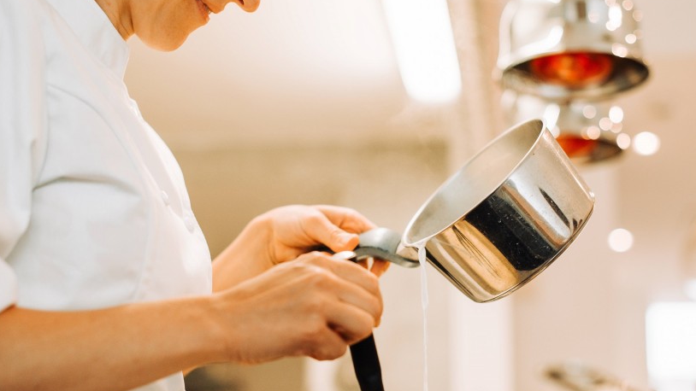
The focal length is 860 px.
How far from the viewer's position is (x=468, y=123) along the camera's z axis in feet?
13.4

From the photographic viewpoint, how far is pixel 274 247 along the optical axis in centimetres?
123

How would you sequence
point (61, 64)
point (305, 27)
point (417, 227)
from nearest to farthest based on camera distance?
point (61, 64) < point (417, 227) < point (305, 27)

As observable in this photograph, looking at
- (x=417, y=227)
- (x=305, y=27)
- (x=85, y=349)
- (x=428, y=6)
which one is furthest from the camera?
(x=305, y=27)

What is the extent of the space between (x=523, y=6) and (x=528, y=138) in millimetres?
923

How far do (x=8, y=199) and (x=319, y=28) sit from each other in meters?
3.27

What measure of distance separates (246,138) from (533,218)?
15.5 ft

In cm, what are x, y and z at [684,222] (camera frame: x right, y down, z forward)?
(307, 25, 778)

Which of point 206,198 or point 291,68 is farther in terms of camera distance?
point 206,198

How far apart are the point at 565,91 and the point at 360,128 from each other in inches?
131

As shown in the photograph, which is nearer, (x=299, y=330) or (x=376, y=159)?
(x=299, y=330)

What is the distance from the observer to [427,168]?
17.6 feet

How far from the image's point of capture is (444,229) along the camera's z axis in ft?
2.91

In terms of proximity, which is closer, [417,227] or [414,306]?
[417,227]

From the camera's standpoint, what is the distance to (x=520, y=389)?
197 inches

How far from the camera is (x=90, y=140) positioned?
2.64 feet

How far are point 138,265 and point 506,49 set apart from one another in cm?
132

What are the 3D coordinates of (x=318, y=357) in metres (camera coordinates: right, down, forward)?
(-0.03, 0.14, 0.74)

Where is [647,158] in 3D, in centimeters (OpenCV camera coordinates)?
(237, -29, 675)

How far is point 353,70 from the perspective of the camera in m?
4.40

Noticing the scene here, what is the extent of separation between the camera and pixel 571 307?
5013 millimetres

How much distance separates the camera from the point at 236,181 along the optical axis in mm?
5569

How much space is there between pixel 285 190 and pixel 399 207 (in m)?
0.75
